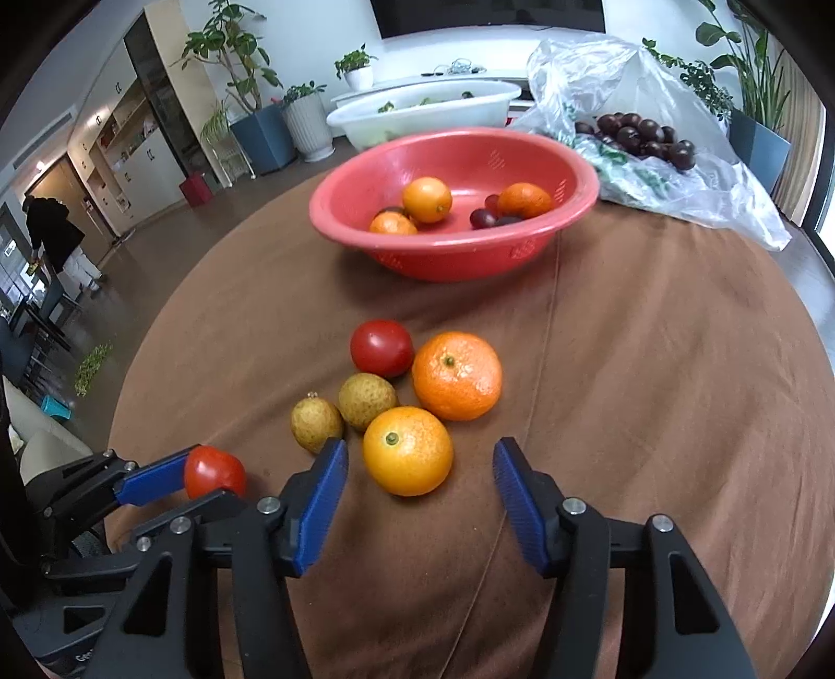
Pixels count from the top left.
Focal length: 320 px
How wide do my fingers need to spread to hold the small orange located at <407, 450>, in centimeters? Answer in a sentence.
The real-world width of the small orange located at <407, 450> is close to 3.5 centimeters.

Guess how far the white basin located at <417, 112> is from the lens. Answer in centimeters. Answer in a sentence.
The white basin located at <417, 112> appears at a camera distance of 22.1 centimeters.

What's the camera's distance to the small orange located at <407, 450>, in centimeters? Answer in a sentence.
The small orange located at <407, 450> has a depth from the camera of 11.1 centimeters.

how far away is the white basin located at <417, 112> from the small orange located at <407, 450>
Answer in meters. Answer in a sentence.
From the small orange located at <407, 450> to the white basin located at <417, 112> it is 0.276 meters.

